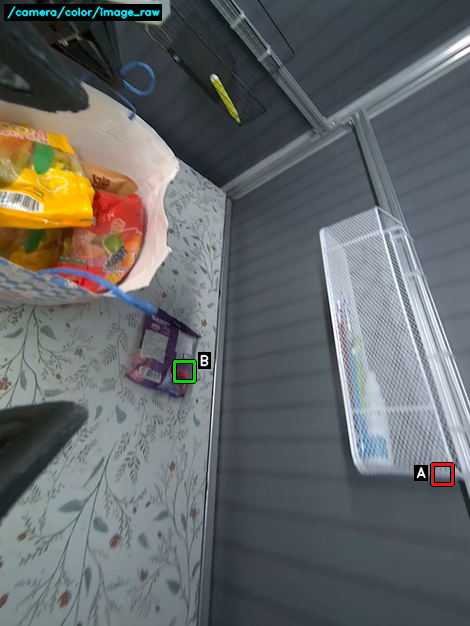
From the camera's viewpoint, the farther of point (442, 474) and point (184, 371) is point (184, 371).
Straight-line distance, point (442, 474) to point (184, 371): 0.410 m.
